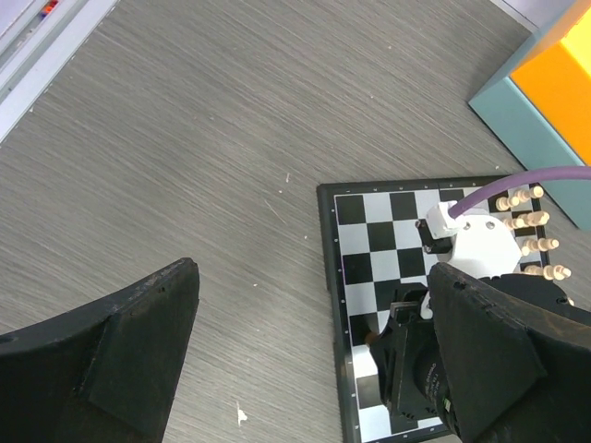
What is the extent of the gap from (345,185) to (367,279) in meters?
0.10

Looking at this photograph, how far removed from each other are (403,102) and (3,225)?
43.3cm

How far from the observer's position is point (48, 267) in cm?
37.6

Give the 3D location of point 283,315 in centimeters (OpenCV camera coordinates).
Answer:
(-1.2, 9.7, 41.3)

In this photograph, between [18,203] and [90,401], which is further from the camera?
[18,203]

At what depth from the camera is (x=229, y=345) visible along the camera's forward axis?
39.8 centimetres

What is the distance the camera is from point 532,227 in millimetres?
471

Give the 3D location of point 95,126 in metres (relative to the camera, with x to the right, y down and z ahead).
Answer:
(-0.195, -0.093, 0.402)

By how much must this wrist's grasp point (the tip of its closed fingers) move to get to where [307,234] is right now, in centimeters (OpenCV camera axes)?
(0.8, -0.4, 28.1)

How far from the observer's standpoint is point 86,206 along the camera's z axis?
39.0cm

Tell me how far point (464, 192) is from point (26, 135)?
0.46 m

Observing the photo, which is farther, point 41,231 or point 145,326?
point 41,231

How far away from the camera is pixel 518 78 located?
41.2cm

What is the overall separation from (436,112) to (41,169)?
1.421ft

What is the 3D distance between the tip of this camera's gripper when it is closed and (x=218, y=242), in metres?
0.27

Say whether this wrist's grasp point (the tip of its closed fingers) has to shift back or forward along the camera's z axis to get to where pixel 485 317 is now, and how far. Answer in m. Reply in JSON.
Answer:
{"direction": "back", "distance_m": 0.053}

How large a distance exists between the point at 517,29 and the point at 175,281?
600mm

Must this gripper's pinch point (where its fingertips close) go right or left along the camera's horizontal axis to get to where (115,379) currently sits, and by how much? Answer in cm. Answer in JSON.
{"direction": "left", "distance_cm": 4.7}

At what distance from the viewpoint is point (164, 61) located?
1.393ft

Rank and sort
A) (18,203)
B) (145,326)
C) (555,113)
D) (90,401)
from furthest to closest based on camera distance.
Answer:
(555,113) > (18,203) > (145,326) > (90,401)

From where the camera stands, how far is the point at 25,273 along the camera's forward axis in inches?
14.61

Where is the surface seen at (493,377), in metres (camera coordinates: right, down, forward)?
(0.047, 0.037, 0.092)

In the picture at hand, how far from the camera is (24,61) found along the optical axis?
41.3 centimetres

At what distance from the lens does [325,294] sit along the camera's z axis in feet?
1.39

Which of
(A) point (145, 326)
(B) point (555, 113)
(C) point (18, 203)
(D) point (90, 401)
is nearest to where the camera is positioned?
(D) point (90, 401)

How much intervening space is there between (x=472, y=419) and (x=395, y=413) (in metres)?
0.20

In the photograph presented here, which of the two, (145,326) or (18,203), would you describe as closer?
(145,326)
